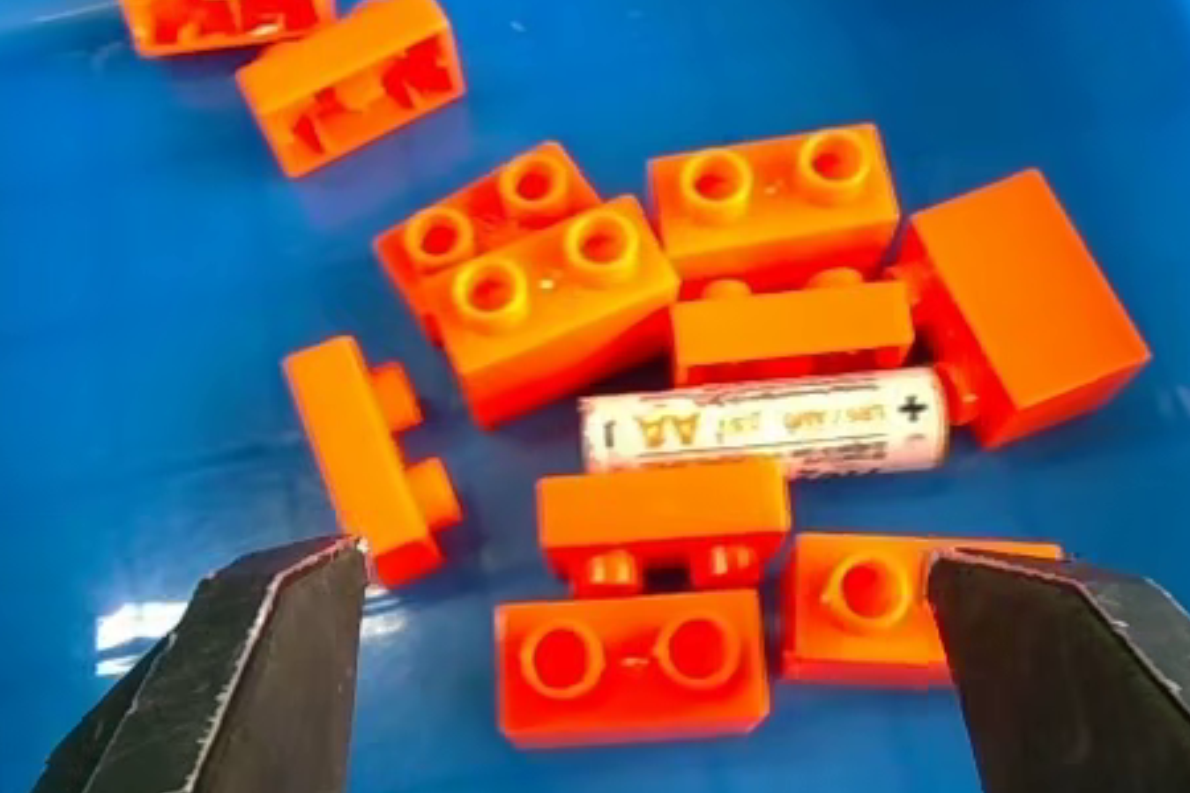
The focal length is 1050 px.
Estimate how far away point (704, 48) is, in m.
0.166
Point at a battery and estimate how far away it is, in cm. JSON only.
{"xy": [762, 421], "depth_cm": 13.3}
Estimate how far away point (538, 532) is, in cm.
14.1
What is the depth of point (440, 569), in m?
0.141
